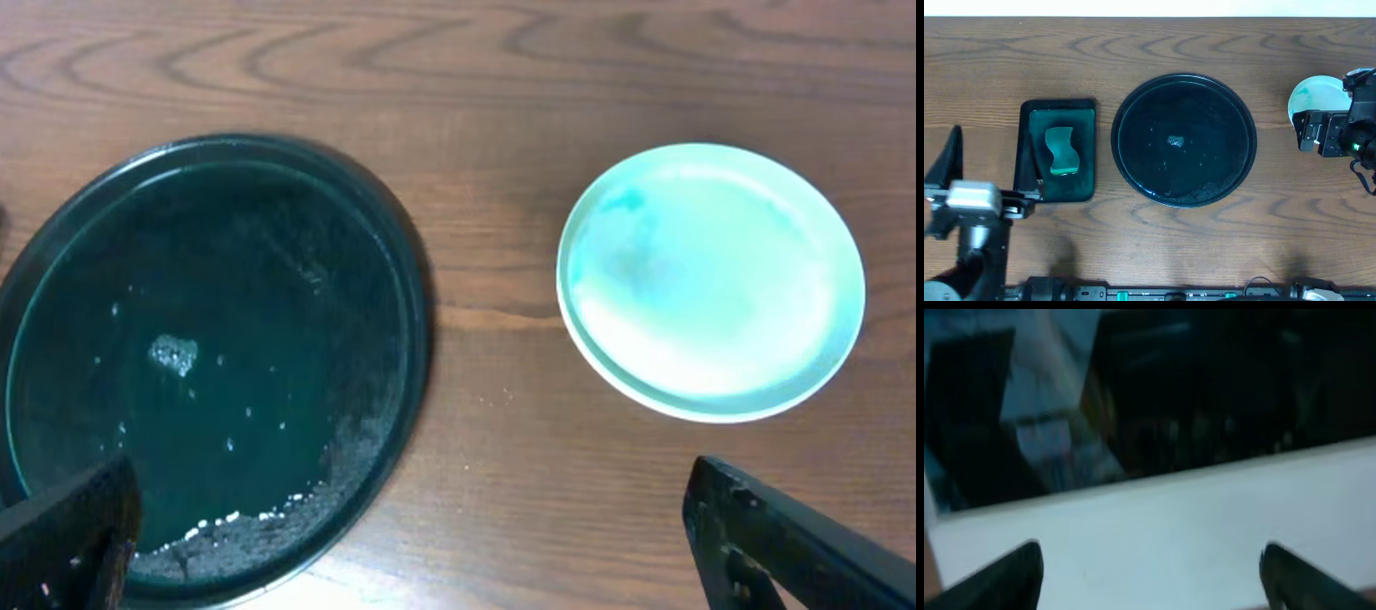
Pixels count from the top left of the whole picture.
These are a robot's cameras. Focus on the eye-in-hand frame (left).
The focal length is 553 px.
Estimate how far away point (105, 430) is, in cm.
41.3
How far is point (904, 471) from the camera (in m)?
0.33
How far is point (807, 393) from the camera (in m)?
0.33
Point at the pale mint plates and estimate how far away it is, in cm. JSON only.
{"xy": [709, 278], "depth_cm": 37.2}
